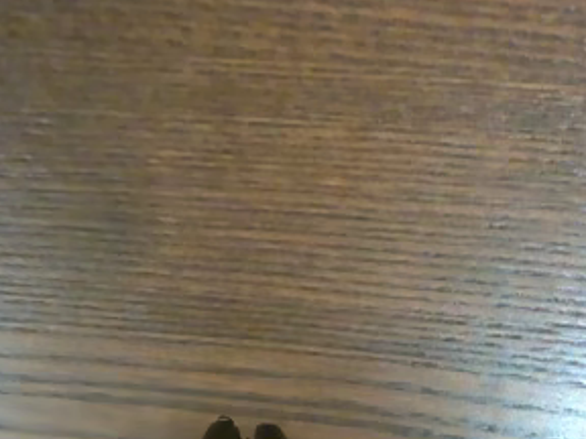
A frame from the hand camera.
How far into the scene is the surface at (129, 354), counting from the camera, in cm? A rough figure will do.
13cm
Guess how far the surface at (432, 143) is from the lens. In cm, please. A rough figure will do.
12cm
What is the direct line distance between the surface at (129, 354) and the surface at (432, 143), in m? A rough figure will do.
0.07m
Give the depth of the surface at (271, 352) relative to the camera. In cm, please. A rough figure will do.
13cm
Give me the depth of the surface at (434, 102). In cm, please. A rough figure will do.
12cm
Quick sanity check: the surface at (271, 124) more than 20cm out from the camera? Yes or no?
No
